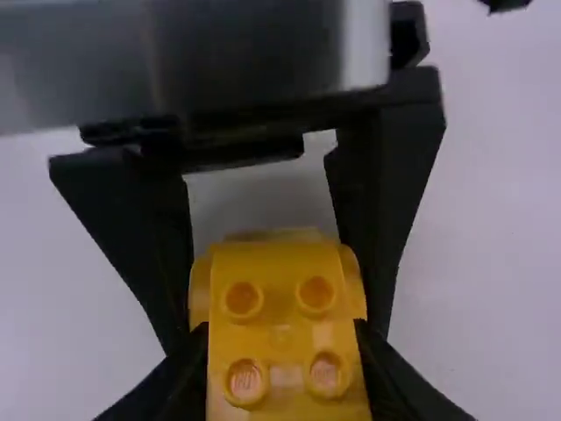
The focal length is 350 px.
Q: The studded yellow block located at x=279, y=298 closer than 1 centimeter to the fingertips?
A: No.
